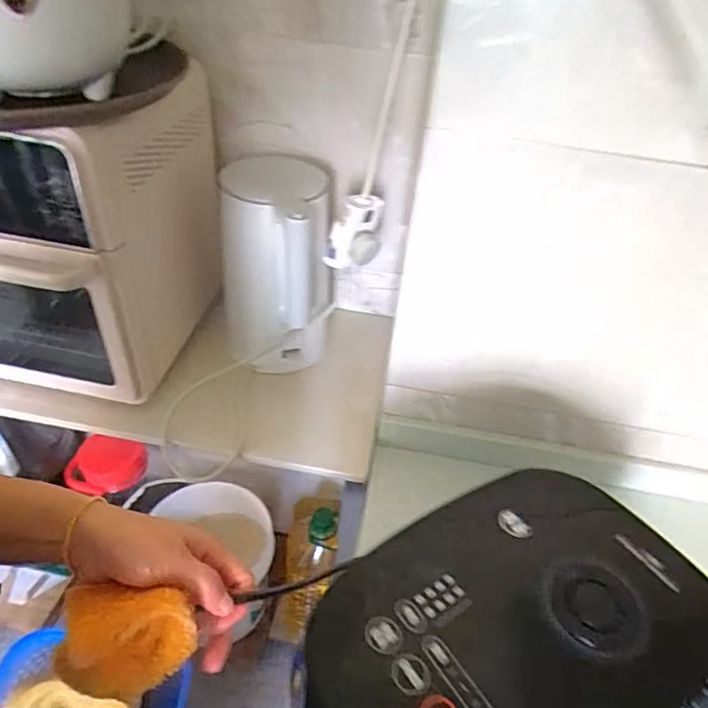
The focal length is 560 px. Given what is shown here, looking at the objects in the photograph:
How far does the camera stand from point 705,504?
67.3 cm

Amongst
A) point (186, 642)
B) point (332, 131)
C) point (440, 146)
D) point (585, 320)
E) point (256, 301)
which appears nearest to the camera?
point (186, 642)

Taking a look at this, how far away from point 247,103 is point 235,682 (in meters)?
1.099

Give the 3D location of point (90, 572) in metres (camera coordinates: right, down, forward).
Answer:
(-0.166, 0.138, 0.346)

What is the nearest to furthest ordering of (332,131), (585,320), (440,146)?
(440,146) < (585,320) < (332,131)

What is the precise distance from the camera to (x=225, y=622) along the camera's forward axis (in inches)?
14.36

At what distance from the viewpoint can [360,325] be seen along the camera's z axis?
36.64 inches

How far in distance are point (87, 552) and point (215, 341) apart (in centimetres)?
44.3

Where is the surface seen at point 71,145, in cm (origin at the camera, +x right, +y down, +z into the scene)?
(-25.0, -18.4, 50.8)

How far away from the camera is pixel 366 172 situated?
0.903m

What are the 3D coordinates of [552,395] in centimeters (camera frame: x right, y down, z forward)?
(23.2, 5.0, 64.7)

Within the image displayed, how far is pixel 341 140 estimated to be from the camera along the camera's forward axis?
872mm

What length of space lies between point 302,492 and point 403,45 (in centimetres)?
86.5

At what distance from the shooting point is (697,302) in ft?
1.777

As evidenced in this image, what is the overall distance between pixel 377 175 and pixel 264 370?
0.327 metres

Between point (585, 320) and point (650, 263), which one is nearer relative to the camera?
point (650, 263)

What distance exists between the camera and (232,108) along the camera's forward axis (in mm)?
758

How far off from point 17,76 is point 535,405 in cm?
60.7

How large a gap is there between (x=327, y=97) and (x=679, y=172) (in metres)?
0.500

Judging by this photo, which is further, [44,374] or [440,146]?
[44,374]

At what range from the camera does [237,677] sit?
3.766 feet

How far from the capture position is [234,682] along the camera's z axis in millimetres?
1142

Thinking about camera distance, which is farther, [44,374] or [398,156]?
[398,156]
